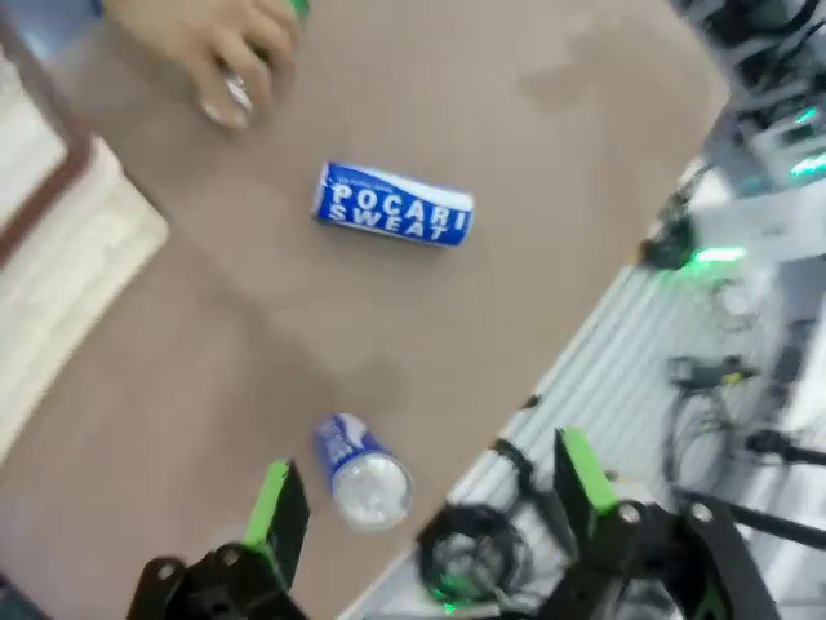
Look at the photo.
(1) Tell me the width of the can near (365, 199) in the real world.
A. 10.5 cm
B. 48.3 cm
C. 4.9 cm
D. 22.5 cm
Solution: C
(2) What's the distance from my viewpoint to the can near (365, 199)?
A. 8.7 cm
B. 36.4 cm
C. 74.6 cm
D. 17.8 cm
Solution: B
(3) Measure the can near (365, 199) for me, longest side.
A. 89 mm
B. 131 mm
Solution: B
